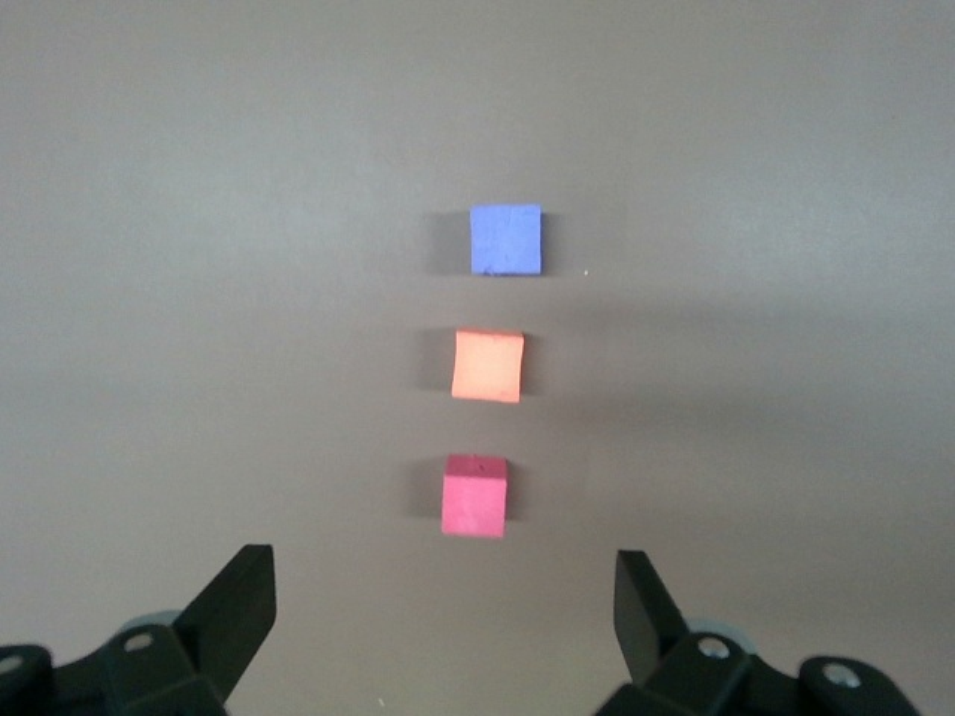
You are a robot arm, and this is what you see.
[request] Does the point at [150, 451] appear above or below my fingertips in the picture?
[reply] Above
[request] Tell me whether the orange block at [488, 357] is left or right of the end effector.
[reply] Right
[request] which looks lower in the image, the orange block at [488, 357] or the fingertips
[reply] The fingertips
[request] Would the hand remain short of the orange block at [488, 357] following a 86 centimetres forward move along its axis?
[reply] No
